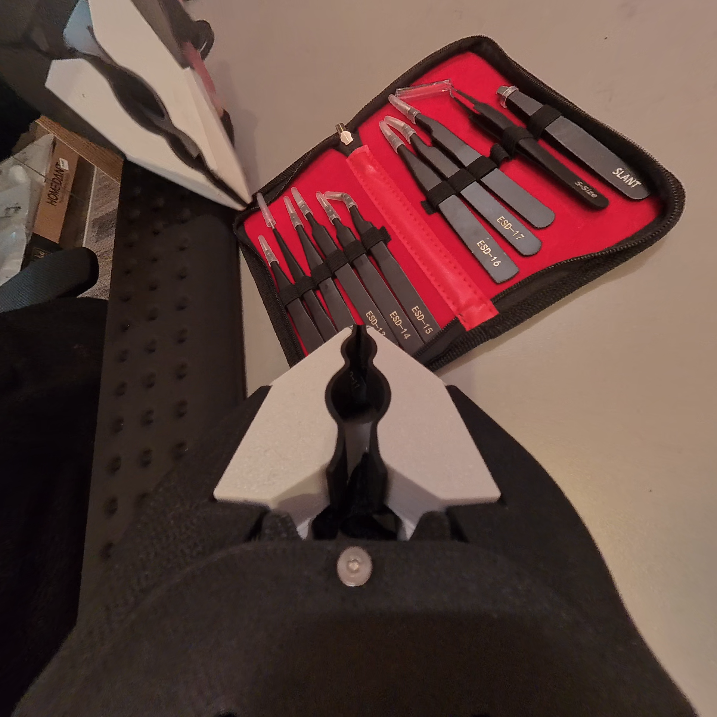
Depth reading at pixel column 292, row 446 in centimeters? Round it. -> 7 cm.
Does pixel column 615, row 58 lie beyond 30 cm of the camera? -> No.
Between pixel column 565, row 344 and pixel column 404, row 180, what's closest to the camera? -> Pixel column 565, row 344.
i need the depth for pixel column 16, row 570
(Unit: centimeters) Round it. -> 15 cm.
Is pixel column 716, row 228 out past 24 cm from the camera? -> No.
